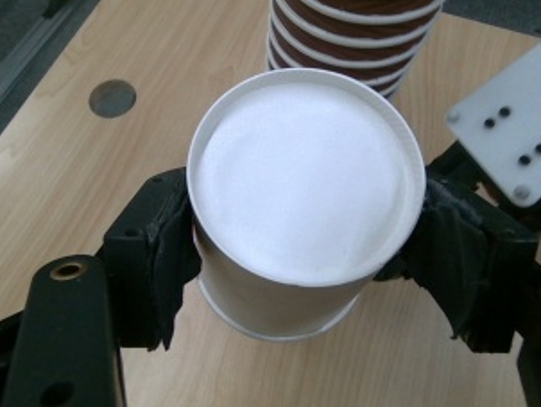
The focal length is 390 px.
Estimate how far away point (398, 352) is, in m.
0.31
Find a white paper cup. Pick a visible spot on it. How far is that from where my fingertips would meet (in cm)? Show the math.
Where the fingertips would meet: at (292, 217), depth ≈ 11.4 cm
White paper cup: at (301, 199), depth ≈ 8.8 cm
Forward = object depth - fingertip depth = 8.8 - 11.4 = -2.6 cm
Right of the fingertips ≈ 0.0 cm
Down from the fingertips ≈ -0.6 cm
Total distance = √(forward² + right² + down²) = √((-2.6)² + 0.0² + (-0.6)²) = 2.7 cm
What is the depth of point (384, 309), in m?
0.32
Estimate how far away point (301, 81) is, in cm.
9.7
